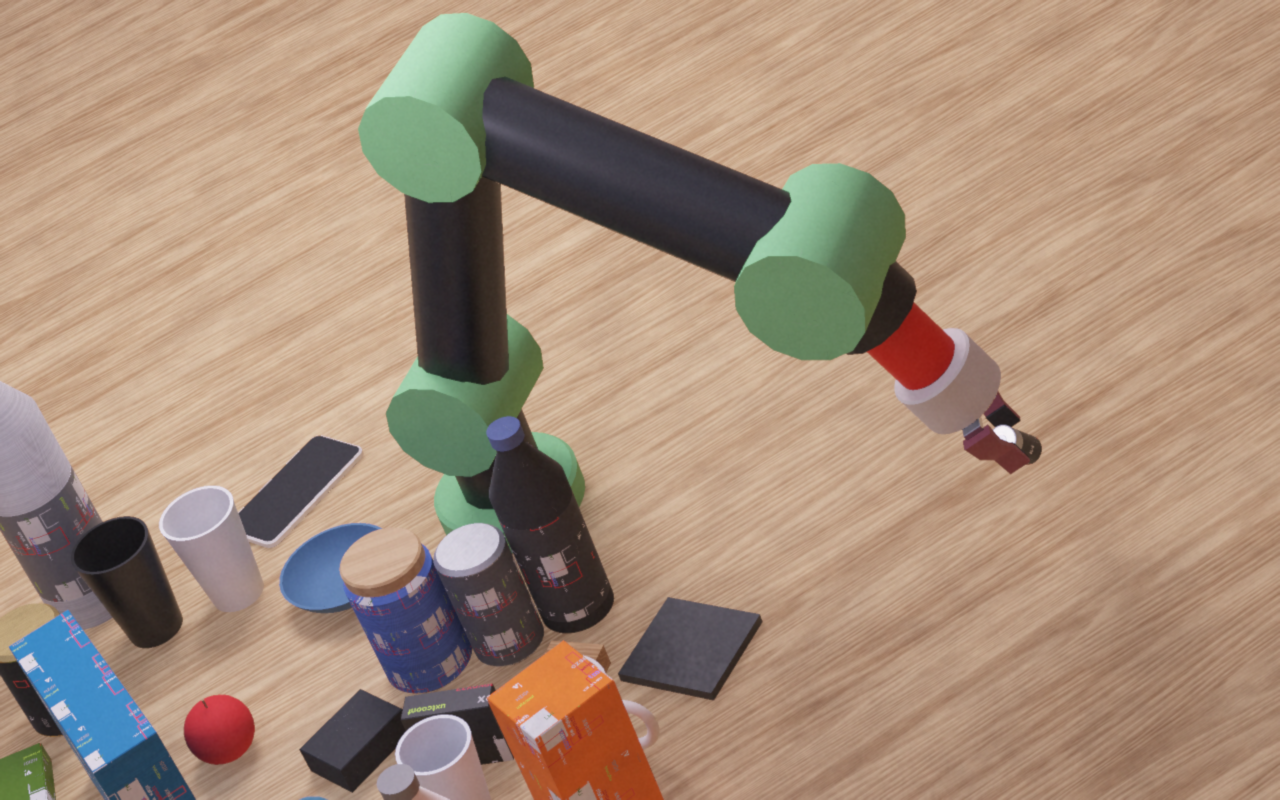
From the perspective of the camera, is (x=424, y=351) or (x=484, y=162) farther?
(x=424, y=351)

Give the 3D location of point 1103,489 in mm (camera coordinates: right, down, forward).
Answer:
(406, 78, 2235)

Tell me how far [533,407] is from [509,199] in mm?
385

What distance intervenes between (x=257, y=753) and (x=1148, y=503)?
81.8 centimetres

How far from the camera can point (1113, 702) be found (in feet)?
6.711

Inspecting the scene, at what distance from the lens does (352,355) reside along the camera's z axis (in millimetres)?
2717

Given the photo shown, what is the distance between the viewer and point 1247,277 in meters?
2.398

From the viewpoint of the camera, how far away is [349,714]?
2244mm

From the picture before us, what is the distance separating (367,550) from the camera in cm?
223.7

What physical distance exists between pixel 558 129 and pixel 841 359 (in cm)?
52.4

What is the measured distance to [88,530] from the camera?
2445 mm

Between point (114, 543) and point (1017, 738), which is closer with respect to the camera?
point (1017, 738)

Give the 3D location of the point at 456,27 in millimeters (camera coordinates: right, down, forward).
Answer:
(-152, -308, 2111)

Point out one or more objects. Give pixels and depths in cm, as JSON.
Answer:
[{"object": "box", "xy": [354, 740], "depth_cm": 221.7}]

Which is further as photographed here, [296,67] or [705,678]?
[296,67]

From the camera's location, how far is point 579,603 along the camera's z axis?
2.268 m

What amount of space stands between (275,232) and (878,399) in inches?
33.92

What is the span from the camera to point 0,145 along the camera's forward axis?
3.305m
